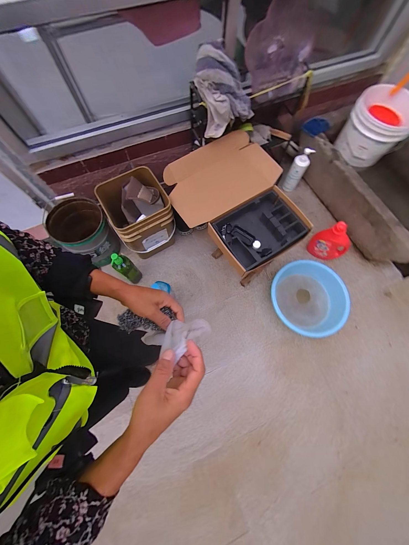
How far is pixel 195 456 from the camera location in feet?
2.920

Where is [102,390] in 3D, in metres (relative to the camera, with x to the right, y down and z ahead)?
(-0.306, 0.352, 0.621)

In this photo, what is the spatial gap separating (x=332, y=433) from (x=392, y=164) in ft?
4.939

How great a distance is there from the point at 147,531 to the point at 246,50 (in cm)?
186.4

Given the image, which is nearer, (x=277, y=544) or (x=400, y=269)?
(x=277, y=544)

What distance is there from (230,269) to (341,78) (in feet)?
3.611

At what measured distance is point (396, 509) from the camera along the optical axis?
859 millimetres

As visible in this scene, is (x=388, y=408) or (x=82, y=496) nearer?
(x=82, y=496)

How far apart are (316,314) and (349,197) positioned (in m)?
0.628

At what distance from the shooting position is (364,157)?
110.6cm

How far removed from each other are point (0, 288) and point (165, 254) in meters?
0.978

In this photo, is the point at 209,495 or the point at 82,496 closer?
the point at 82,496

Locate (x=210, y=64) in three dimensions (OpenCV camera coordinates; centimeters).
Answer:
(2.2, -74.6, 74.3)

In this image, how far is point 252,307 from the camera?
111.1cm

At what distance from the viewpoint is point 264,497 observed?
84.7 centimetres

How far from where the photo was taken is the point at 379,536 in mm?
840

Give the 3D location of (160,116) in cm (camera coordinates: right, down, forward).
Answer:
(-18.7, -67.0, 89.0)

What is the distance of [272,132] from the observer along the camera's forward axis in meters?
1.025

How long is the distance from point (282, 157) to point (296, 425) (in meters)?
1.495

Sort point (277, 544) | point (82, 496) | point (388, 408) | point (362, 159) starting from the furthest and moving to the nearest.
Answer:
1. point (362, 159)
2. point (388, 408)
3. point (277, 544)
4. point (82, 496)

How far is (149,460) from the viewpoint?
0.880 meters

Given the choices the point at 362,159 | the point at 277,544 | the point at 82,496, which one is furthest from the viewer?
the point at 362,159

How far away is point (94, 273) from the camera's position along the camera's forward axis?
0.335 m
